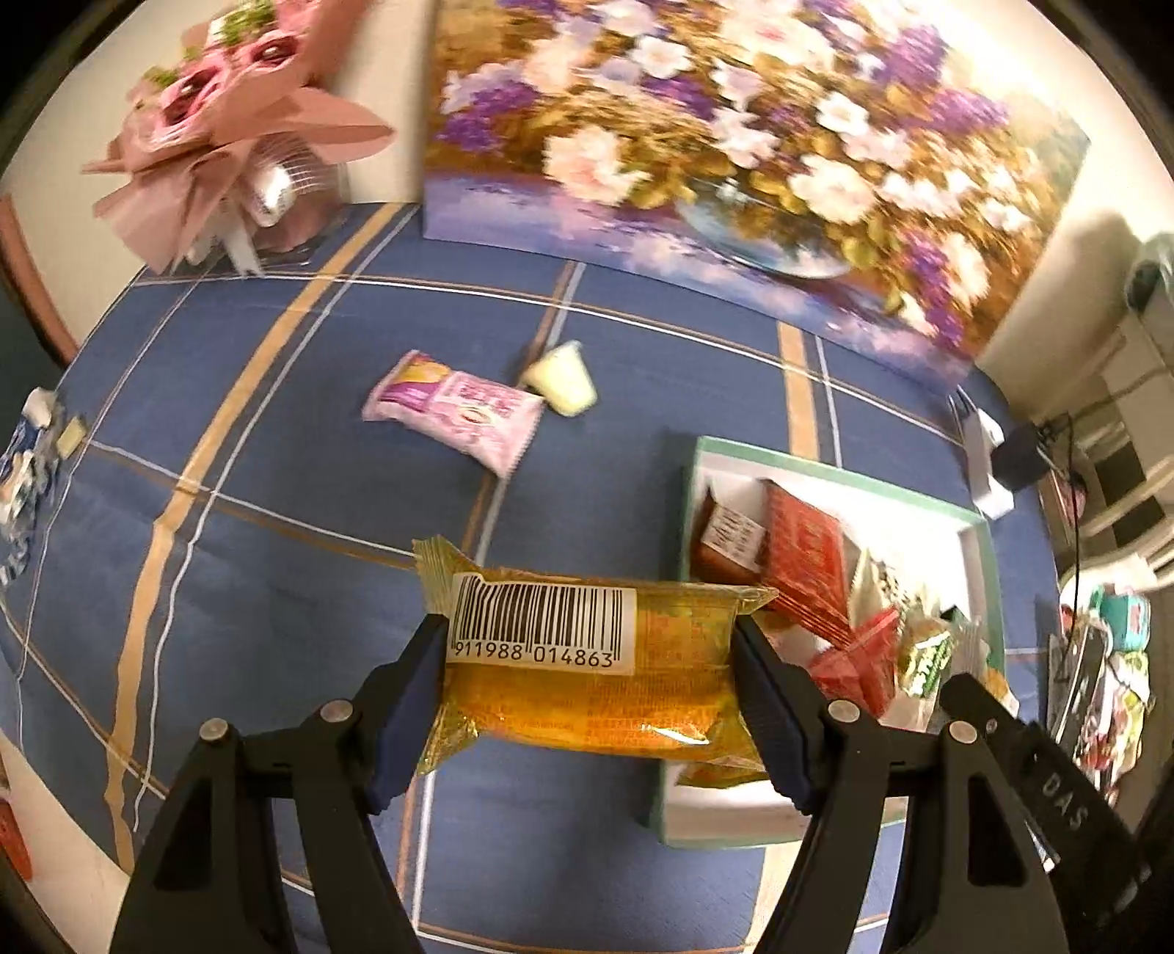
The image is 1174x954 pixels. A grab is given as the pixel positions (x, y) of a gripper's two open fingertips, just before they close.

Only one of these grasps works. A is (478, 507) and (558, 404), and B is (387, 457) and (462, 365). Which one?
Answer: B

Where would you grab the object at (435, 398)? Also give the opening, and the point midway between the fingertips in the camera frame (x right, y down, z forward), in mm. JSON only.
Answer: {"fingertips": [[445, 486], [501, 379]], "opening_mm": 86, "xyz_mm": [-68, -47, 272]}

